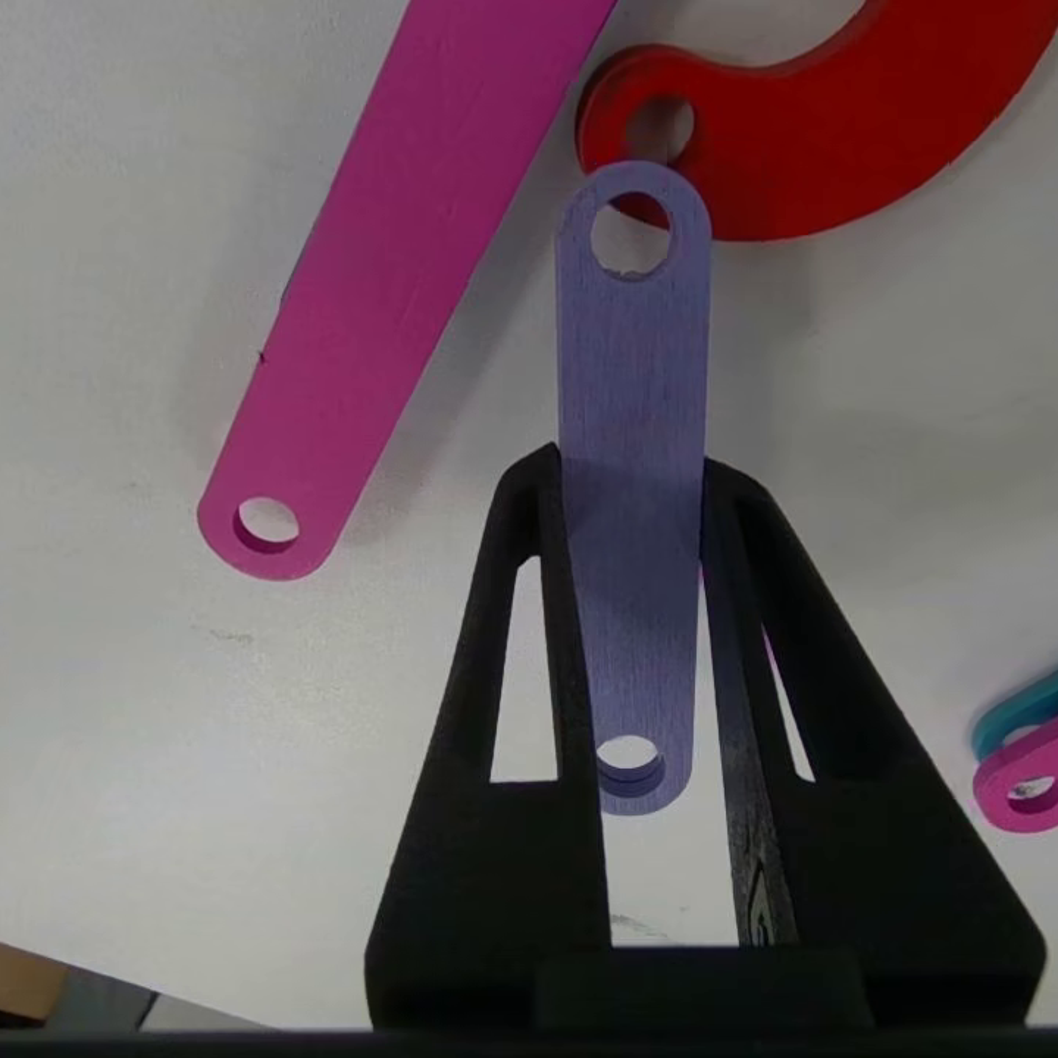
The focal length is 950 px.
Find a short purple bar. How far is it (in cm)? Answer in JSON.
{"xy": [634, 440], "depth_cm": 11.5}
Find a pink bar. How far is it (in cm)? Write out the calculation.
Location: (397, 265)
Endpoints: (314, 227), (458, 302)
Size in pixels = √((458 − 314)² + (302 − 227)²) = 162 px
True size ≈ 2.0 cm
Distance = focal length × true size / size in pixels = 950 × 2.0 / 162 = 11.7 cm
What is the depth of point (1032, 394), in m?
0.14
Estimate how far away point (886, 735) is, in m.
0.08
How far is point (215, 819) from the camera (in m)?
0.18
